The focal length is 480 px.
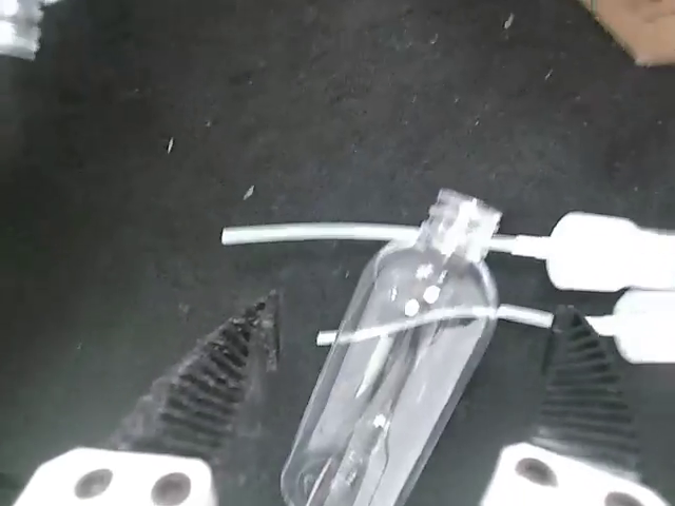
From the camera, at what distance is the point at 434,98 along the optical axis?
149 mm

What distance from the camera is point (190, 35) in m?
0.143

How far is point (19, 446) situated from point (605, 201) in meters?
0.220

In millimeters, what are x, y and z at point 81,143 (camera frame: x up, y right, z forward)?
(32, -77, 149)

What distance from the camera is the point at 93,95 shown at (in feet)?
0.479

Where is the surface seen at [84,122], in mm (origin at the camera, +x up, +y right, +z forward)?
(39, -76, 148)

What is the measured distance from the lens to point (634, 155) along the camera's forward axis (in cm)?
15.5

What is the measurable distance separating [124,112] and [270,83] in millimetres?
45

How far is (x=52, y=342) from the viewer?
0.163 metres

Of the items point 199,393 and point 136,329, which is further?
point 136,329

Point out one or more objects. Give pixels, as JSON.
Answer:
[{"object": "open-necked bottle", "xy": [401, 359]}]

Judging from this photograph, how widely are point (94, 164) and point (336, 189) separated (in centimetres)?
7.6

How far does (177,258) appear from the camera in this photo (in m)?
0.158

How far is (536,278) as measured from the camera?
0.164 meters

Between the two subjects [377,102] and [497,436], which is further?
[497,436]

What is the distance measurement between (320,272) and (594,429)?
0.317 feet

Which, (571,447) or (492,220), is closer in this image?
(571,447)

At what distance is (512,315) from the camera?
16.7 centimetres
